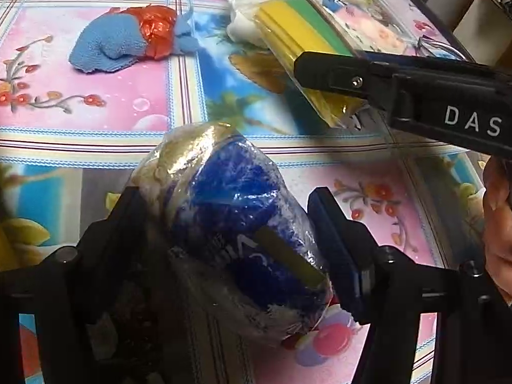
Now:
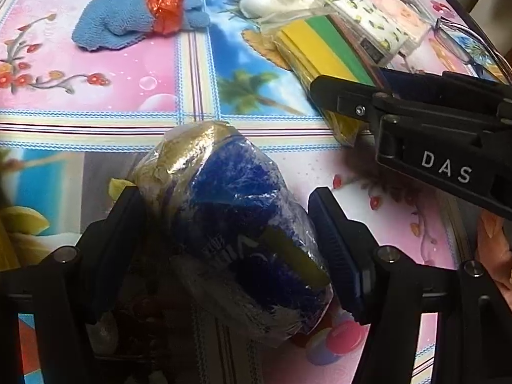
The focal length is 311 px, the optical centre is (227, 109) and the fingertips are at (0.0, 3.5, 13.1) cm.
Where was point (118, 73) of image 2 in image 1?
[113, 95]
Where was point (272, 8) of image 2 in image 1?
[258, 33]
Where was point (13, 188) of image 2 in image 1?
[15, 201]
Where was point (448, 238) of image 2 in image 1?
[430, 246]
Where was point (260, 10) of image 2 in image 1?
[246, 34]
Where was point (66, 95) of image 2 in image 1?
[64, 114]
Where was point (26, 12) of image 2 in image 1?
[23, 33]
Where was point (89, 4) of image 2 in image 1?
[85, 28]
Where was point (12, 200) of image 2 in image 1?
[14, 213]
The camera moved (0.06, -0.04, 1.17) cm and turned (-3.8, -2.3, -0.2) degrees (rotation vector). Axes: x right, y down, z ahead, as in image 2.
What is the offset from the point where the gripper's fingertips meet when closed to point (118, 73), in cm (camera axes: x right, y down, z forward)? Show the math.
Same point in image 1: (113, 95)
Lens distortion: small
Corrected for the turn = (113, 95) rotated by (3.8, 2.3, 0.2) degrees = (127, 74)
Shift in x = 127 - 118 = 9 px, too small to triangulate
Depth by eye ~ 16.9 cm
Right of the camera ~ -6.2 cm
Down from the camera ~ -2.1 cm
Offset = (right, down, depth) - fingertips = (-6.2, -2.1, 16.9) - (0.0, 3.5, 13.1) = (-6.2, -5.6, 3.8) cm
Would closing now pinch that exact spot? no
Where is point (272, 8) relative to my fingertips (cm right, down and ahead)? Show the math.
Same point in image 1: (258, 33)
Lens distortion: small
Corrected for the turn = (258, 33) rotated by (3.8, 2.3, 0.2) degrees = (272, 10)
Shift in y = 10 - 8 = 2 px, too small to triangulate
Depth by eye ~ 21.1 cm
Right of the camera ~ 3.2 cm
Down from the camera ~ -7.2 cm
Offset = (right, down, depth) - fingertips = (3.2, -7.2, 21.1) - (0.0, 3.5, 13.1) = (3.2, -10.7, 8.0) cm
Would closing now pinch that exact spot? no
